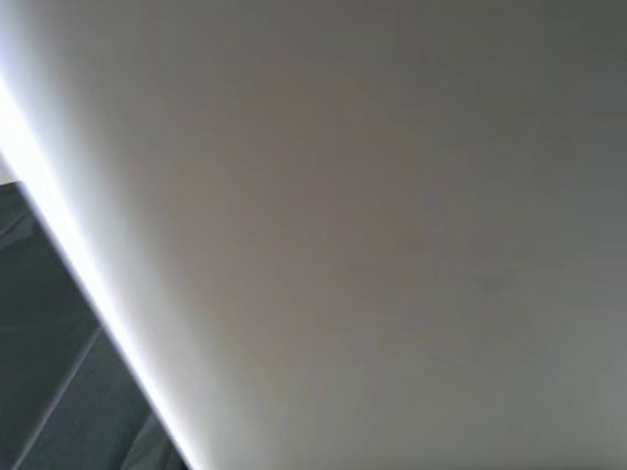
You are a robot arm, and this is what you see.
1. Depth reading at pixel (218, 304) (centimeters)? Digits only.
10.4
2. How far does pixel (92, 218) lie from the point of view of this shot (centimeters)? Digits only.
10.0
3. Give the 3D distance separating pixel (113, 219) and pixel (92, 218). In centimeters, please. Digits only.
0.5
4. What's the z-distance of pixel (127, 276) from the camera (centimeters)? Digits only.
10.5
